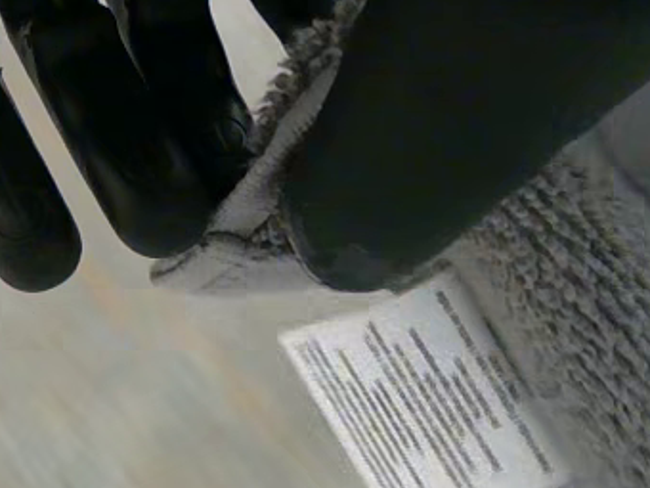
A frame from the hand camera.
Is the spot at pixel (138,341) in excess of 90 cm from the lens? -> No.
I'm checking: the spot at pixel (203,481) further than 100 cm from the camera? -> No.
If I'm looking through this camera, how far away is the spot at pixel (293,395) in centimeters? -> About 53.2 cm.
Can you tell how far the spot at pixel (129,456) is from the camera in centimeters? -> About 52.3 cm.
Distance from the spot at pixel (293,395) to the spot at pixel (203,481) in centimeters? -> About 8.8 cm.
How far off is the spot at pixel (138,341) from the spot at pixel (129,456) in centimeters? -> About 8.2 cm.
